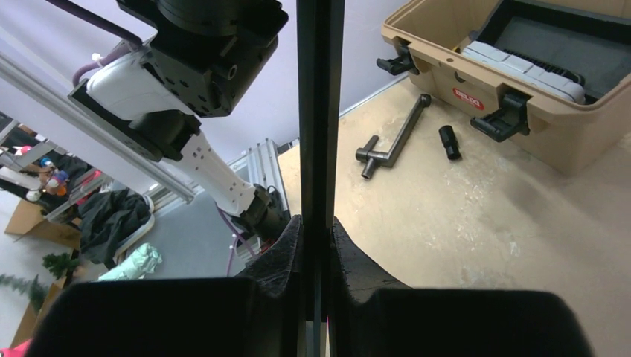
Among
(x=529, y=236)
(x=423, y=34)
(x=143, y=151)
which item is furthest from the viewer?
(x=423, y=34)

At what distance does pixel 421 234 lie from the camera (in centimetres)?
56.8

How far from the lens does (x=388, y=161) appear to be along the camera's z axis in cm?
67.1

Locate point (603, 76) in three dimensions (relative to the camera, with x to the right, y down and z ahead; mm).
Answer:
(436, -164, 494)

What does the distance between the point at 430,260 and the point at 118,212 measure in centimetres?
83.4

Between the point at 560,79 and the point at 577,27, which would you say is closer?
the point at 560,79

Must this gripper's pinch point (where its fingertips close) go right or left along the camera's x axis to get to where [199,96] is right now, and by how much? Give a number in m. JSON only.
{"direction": "left", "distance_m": 0.076}

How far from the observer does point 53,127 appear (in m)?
0.866

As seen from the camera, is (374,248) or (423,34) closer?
(374,248)

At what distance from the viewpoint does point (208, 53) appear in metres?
0.183

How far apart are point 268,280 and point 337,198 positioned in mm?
625

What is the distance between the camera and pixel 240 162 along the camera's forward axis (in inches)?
36.86

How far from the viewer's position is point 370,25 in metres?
0.751

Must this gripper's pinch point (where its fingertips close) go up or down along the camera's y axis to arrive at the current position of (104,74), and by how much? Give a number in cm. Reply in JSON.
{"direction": "up", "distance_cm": 13.4}

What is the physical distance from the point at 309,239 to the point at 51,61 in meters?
0.856

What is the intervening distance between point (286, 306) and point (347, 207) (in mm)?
612

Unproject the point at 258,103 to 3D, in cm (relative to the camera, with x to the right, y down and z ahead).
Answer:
(-16.5, -20.9, 84.6)

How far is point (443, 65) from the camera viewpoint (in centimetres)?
54.2

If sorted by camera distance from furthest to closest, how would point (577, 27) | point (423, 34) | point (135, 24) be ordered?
point (423, 34) > point (135, 24) > point (577, 27)

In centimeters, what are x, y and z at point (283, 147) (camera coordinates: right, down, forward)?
(-10.7, -10.0, 92.0)

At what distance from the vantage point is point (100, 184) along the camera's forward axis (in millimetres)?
1407

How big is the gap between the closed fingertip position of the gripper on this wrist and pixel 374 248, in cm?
46.9

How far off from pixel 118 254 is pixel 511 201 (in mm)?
968

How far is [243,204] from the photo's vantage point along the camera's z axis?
1.972ft

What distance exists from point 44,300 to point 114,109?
8.640 feet

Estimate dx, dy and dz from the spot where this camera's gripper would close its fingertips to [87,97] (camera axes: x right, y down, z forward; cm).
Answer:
(-25.4, -12.0, 20.1)

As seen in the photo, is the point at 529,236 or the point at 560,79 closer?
the point at 560,79
